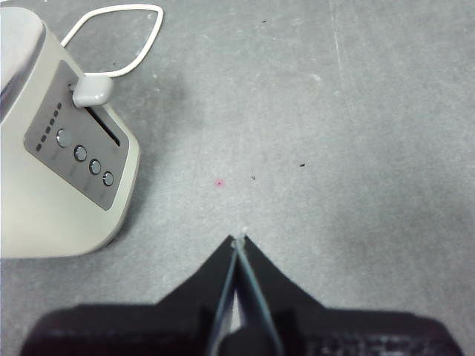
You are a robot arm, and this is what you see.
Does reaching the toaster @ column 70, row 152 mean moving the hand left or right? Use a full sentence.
Relative to the gripper, the toaster @ column 70, row 152 is on the left.
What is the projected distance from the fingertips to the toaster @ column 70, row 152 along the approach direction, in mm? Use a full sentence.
Projected onto the approach axis, the distance from the fingertips to the toaster @ column 70, row 152 comes to 133 mm.
